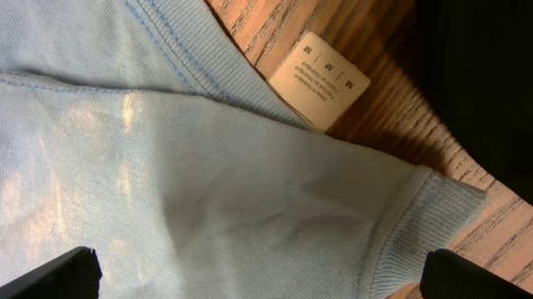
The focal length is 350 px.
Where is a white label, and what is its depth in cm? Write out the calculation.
Pixel: (320, 83)
Edges: (289, 56), (347, 108)
Apparent size = sqrt((347 - 289)^2 + (108 - 56)^2) = 78 px
Physical size ≈ 2.6 cm
Depth = focal length * physical size / apparent size = 350 * 2.6 / 78 = 11.7 cm
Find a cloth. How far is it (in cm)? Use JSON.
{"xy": [115, 141], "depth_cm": 13.3}
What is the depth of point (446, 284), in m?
0.083
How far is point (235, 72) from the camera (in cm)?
11.7
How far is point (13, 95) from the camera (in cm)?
13.4
